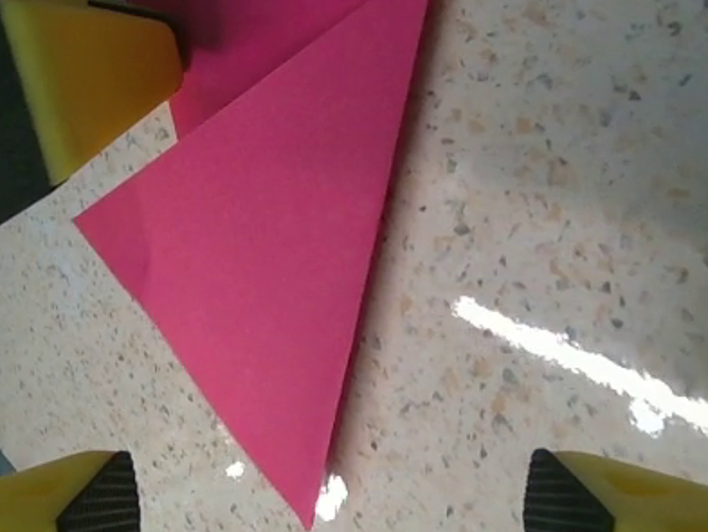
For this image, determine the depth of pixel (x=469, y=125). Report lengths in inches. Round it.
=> Approximately 5 in.
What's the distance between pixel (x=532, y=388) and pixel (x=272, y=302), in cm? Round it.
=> Approximately 7 cm.
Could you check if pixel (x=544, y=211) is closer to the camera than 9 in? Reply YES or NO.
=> YES.
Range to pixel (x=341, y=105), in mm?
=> Approximately 138 mm.
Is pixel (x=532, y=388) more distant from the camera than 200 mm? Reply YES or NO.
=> NO.
